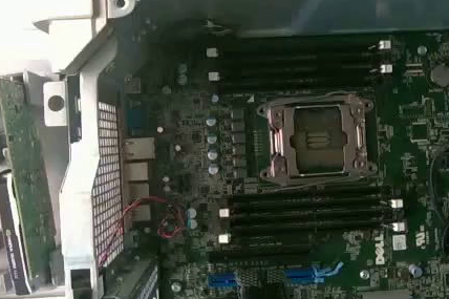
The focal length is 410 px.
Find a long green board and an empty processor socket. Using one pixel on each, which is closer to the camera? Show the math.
Long green board: pixel (20, 190), depth ≈ 29.8 cm
Empty processor socket: pixel (317, 136), depth ≈ 35.9 cm
Compare the depths: 29.8 < 35.9
Answer: long green board
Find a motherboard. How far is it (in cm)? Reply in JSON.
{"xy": [219, 136], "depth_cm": 35.8}
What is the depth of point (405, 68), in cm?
36.6
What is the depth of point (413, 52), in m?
0.37
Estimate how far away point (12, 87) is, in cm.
30.9
